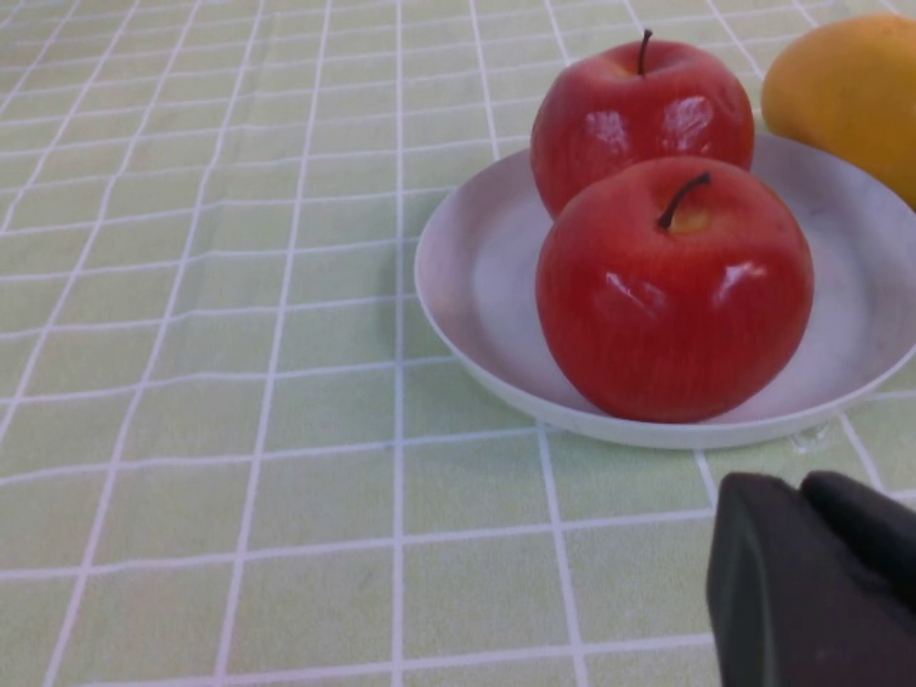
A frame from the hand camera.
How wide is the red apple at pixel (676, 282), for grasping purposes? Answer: about 7.8cm
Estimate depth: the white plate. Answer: about 35.4cm
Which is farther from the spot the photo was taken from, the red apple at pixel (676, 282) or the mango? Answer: the mango
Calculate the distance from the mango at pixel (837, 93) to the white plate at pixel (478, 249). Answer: about 15.3cm
